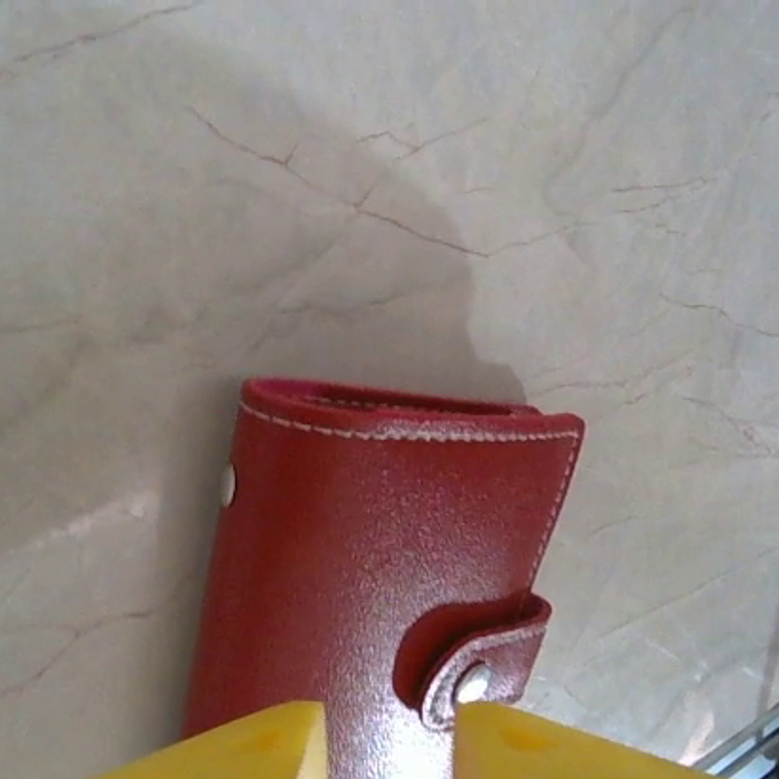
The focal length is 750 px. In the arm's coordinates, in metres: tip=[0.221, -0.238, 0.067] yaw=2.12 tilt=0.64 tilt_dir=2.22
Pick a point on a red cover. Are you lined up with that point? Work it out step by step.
Red cover: at (387, 520)
Spot straight below the gripper: (266, 618)
Error right in the image: about 0.021 m
Error up in the image: about 0.013 m
Image right, in the arm's axes = (cos(yaw), sin(yaw)) = (cos(2.12), sin(2.12)) = (-0.522, 0.853)
Image up, in the arm's axes = (-sin(yaw), cos(yaw)) = (-0.853, -0.522)
Move = error right * image right + error up * image up = 0.021 * (-0.522, 0.853) + 0.013 * (-0.853, -0.522) = (-0.022, 0.011) m
Goal = tip + move = (0.221, -0.238) + (-0.022, 0.011) = (0.199, -0.227) m
Distance to move = sqrt((-0.022)^2 + 0.011^2) = 0.025 m
Lined up (within 0.02 m)? 0.025 >= 0.02, so no
